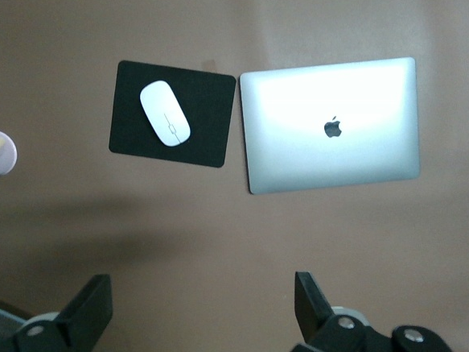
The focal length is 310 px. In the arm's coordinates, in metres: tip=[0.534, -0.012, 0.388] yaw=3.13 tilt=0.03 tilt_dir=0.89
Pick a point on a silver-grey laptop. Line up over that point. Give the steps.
Silver-grey laptop: at (331, 126)
Going straight down, the gripper lands at: (222, 173)
Offset right in the picture: about 0.191 m
Offset up in the picture: about 0.079 m
Picture right, in the arm's axes = (cos(yaw), sin(yaw)) = (cos(3.13), sin(3.13)) = (-1.000, 0.012)
Picture up, in the arm's axes = (-sin(yaw), cos(yaw)) = (-0.012, -1.000)
Move = offset right * picture right + offset up * picture up = 0.191 * (-1.000, 0.012) + 0.079 * (-0.012, -1.000) = (-0.192, -0.077) m
New position = tip + move = (0.534, -0.012) + (-0.192, -0.077) = (0.342, -0.089) m
Distance to move = sqrt((-0.192)^2 + (-0.077)^2) = 0.207 m
Lined up to begin with (within 0.02 m)? 0.207 >= 0.02, so no
